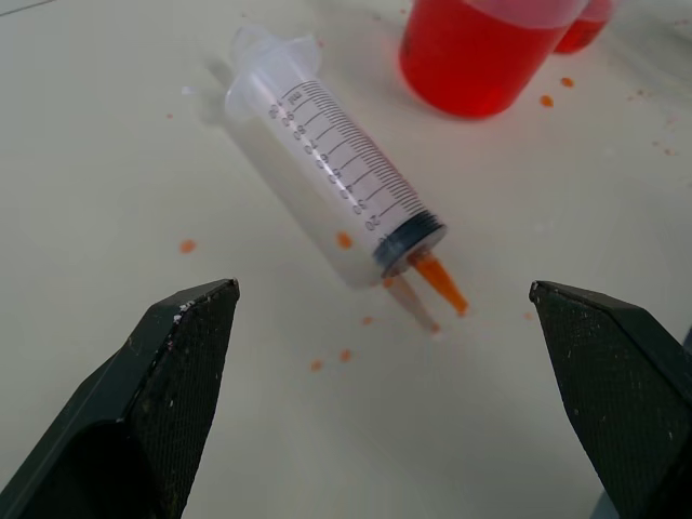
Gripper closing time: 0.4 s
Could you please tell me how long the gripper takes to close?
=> 0.4 s
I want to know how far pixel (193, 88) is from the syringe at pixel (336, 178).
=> 0.111 m
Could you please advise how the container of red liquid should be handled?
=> Keep it upright and move it slowly so the liquid does not spill.
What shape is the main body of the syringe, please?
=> A cylinder
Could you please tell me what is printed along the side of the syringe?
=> Black graduation lines and numbers
